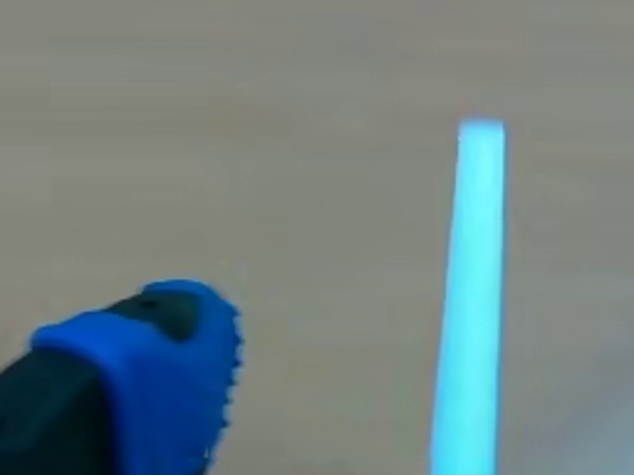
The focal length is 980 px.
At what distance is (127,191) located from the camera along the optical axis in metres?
0.248

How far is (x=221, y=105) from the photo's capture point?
0.274m

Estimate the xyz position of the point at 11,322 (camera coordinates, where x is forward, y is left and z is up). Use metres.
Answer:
(0.218, 0.067, -0.019)

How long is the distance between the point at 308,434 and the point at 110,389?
10.5 cm

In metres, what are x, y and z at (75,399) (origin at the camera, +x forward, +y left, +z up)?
(0.093, 0.023, -0.015)

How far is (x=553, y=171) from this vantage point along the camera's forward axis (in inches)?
10.15

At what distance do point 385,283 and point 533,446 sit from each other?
0.174 feet

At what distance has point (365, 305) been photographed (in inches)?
8.80

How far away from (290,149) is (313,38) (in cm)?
5.2

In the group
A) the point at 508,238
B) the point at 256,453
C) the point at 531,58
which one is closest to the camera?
the point at 256,453

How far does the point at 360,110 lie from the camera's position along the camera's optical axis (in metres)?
0.274

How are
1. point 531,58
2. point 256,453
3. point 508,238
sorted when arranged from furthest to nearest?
point 531,58 > point 508,238 > point 256,453

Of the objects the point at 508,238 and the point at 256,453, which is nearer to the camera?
the point at 256,453

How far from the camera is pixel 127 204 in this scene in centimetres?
24.5

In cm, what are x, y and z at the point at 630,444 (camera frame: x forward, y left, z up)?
(19.8, -6.5, -4.3)

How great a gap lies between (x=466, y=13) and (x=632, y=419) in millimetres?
155

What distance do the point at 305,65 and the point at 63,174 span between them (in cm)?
7.9

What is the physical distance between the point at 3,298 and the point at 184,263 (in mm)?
41

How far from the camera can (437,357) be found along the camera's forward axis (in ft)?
0.700

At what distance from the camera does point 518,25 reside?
1.006 feet

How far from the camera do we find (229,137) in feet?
0.867
